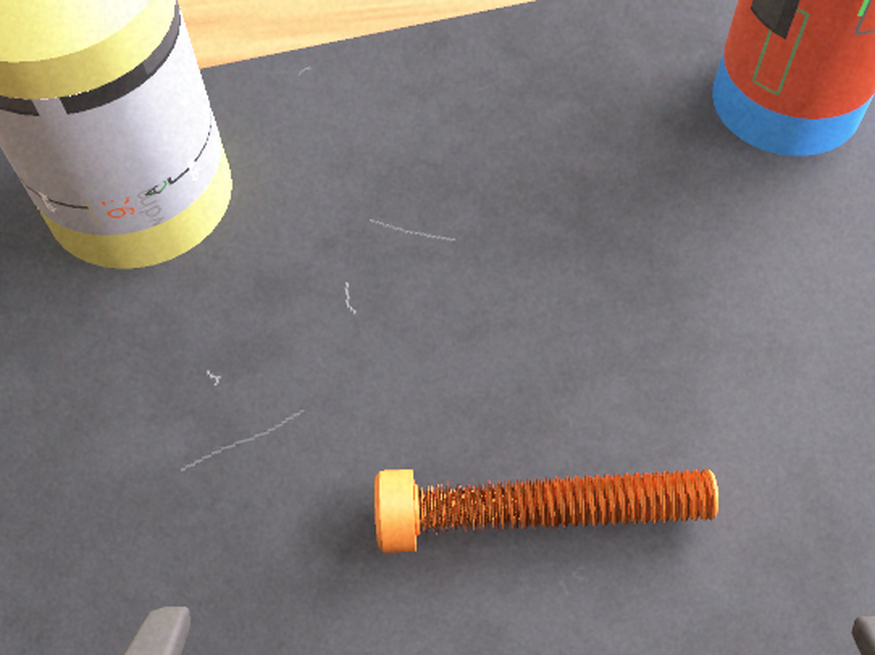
<question>What lateral and vertical jog brings the TCP onto the line toward the bottle at [96, 118] (centimeters)?</question>
<answer>8.9 to the left and 3.2 up</answer>
<question>Compared with the jaws, is the surface at [417, 137] on the left or the right?</question>
<answer>left</answer>
<question>What three-part shift, in the hand's frame, reaches the surface at [318, 631] (centimeters)?</question>
<answer>3.8 to the left, 6.9 down and 7.4 forward</answer>
<question>Check: the bolt lies to the left of the end effector?</question>
<answer>No</answer>
<question>Would the gripper still be short of the bolt after advancing 20 centimeters in the direction it points?</question>
<answer>No</answer>
